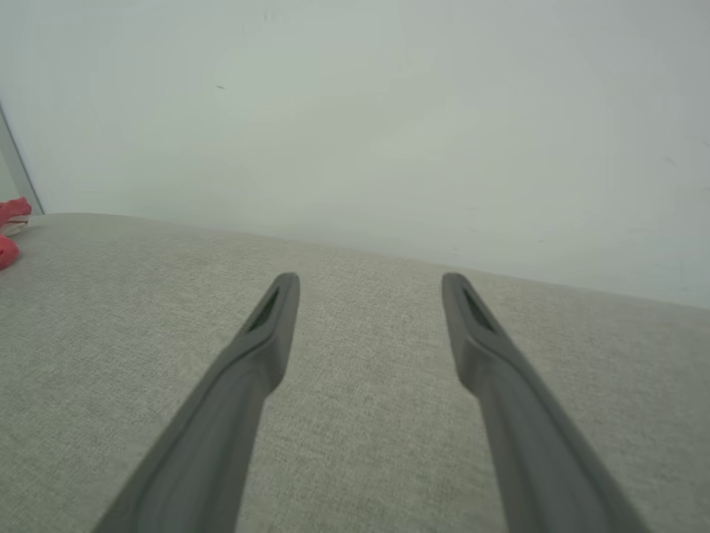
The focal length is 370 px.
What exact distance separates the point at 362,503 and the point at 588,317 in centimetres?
22.6

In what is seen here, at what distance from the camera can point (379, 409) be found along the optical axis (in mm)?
197

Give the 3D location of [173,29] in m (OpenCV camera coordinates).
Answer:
(-0.272, -0.356, 0.534)

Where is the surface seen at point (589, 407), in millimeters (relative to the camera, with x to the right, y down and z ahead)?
(131, 79, 194)

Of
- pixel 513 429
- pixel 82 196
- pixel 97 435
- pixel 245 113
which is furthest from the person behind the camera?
pixel 82 196

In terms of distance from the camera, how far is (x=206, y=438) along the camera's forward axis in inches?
2.50

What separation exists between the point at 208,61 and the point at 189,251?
1.070 ft

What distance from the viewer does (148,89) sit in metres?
0.599

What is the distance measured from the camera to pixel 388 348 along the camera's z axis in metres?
0.240

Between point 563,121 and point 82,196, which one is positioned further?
point 82,196

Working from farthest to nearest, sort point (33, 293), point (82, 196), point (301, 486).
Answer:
point (82, 196) > point (33, 293) > point (301, 486)

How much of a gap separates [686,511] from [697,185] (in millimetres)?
385

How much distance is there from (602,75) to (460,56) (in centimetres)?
15.4

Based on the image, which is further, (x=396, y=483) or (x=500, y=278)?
(x=500, y=278)

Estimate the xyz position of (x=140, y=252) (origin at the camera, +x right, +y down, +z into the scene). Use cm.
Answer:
(-23.1, -1.6, 39.3)

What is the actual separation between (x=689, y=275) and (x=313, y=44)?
55.6 cm

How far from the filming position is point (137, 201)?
2.393 ft

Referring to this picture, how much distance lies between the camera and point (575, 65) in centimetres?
37.2

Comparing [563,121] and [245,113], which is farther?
[245,113]

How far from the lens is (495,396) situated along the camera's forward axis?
0.071m

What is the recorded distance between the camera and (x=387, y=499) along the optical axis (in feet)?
0.511

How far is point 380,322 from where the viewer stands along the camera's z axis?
0.266 metres

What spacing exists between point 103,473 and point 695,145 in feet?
1.863
